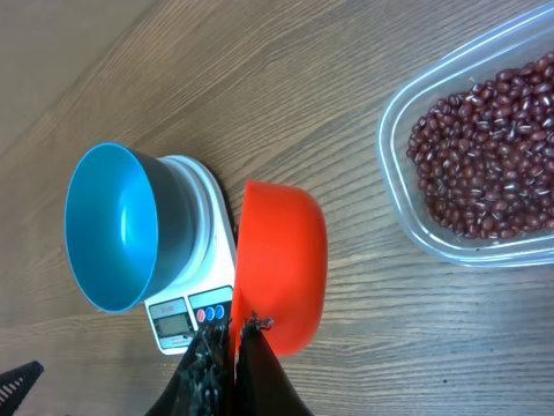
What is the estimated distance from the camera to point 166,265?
0.326 metres

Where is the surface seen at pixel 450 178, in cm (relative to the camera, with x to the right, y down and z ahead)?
(10.6, -1.8, 24.2)

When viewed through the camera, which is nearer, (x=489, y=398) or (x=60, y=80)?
(x=489, y=398)

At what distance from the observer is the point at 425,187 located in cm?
25.0

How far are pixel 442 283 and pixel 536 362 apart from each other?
0.070 meters

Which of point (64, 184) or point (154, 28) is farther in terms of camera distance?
point (64, 184)

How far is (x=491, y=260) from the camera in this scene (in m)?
0.209

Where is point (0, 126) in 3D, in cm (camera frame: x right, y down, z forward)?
(-52.2, -15.4, 65.3)

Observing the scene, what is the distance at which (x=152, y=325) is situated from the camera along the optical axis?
44.2 centimetres

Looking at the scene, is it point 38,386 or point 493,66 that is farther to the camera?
point 38,386

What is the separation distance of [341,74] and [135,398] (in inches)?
18.79

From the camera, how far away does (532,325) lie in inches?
10.19

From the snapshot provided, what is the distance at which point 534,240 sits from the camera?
206mm

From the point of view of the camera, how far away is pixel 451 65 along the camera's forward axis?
217 millimetres

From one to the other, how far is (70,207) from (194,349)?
38.8 centimetres

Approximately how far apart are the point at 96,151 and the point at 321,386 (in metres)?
0.312

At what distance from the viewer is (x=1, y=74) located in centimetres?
52.4

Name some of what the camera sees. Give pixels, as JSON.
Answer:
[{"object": "red scoop", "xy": [276, 266]}, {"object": "clear tub", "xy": [395, 127]}]
